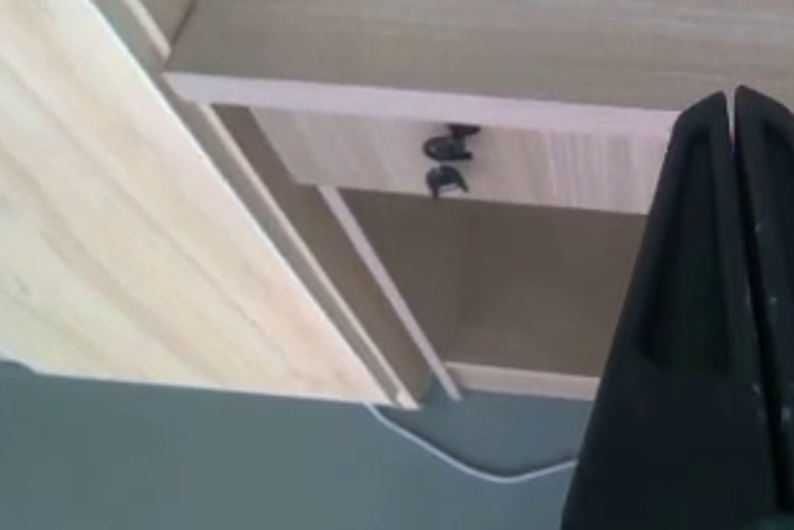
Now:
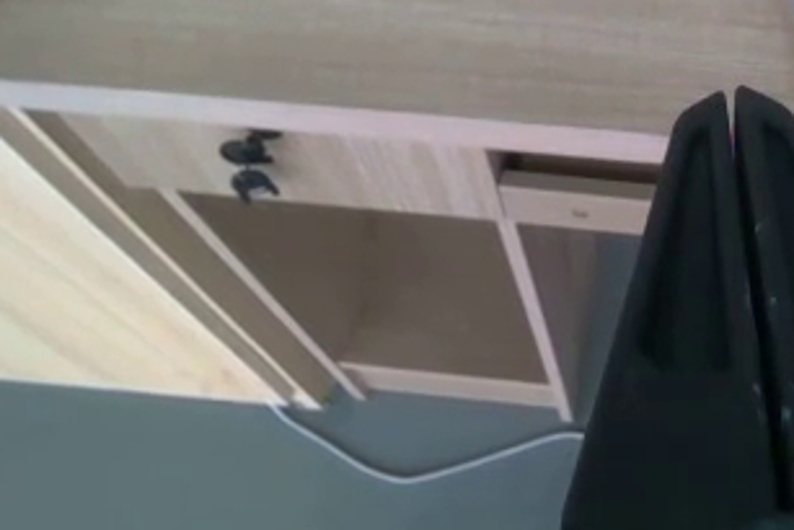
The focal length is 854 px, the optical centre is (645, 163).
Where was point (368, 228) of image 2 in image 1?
[469, 227]
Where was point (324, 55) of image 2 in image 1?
[537, 51]
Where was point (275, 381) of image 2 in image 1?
[383, 380]
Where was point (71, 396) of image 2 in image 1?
[163, 396]
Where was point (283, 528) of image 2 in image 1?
[384, 527]
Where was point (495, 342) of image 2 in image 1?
[596, 340]
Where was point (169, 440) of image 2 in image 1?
[264, 440]
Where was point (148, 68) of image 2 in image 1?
[363, 64]
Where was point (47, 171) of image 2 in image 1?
[226, 169]
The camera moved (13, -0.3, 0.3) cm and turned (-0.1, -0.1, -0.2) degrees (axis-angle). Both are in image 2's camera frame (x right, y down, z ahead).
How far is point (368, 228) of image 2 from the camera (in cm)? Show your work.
Match in image 1: (469, 227)
Lens distortion: small
With the camera's turn undone = (469, 227) rotated by (0.1, 0.1, 0.2) degrees = (470, 225)
Disparity in x = 470 - 368 = 102 px
Pixels from centre = 470 - 645 = -175 px
Depth = (focal length · move right - pixels from centre · move ahead) / disparity = (854 · 13 - (-175) · 0.3) / 102 = (11102 - (-52.5)) / 102 = 11154.5 / 102 = 109.4 cm
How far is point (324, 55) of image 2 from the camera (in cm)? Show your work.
Match in image 1: (537, 51)
Lens distortion: small
With the camera's turn undone = (537, 51) rotated by (0.1, 0.1, 0.2) degrees = (539, 49)
Disparity in x = 539 - 324 = 215 px
Pixels from centre = 539 - 645 = -106 px
Depth = (focal length · move right - pixels from centre · move ahead) / disparity = (854 · 13 - (-106) · 0.3) / 215 = (11102 - (-31.8)) / 215 = 11133.8 / 215 = 51.8 cm
